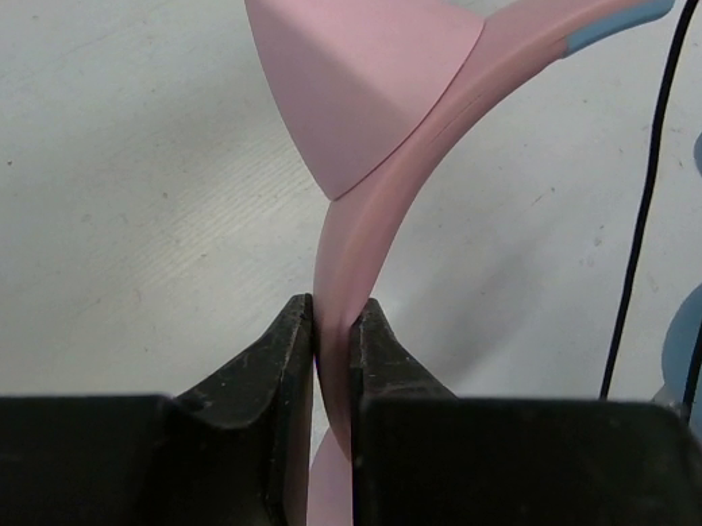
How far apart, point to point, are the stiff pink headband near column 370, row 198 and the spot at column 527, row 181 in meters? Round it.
0.27 m.
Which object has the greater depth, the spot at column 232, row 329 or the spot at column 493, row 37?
The spot at column 232, row 329.
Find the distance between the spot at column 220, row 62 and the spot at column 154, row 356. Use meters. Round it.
0.17 m.
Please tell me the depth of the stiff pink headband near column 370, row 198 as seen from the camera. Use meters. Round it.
0.11 m.
